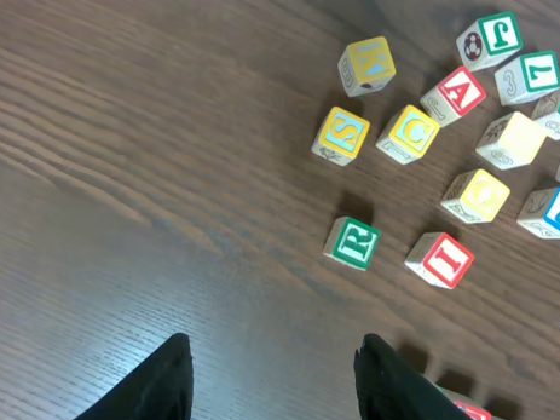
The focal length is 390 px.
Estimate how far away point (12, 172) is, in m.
0.29
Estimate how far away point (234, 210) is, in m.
0.30
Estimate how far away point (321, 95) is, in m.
0.31
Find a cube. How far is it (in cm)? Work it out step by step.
Pixel: (454, 93)
Edge pixels: (440, 82), (467, 114)
Size in the image = √((467 - 440)² + (114 - 82)²) = 42 px
Physical size ≈ 3.0 cm
Distance from the camera = focal length · physical size / size in the image = 390 · 3.0 / 42 = 27.9 cm
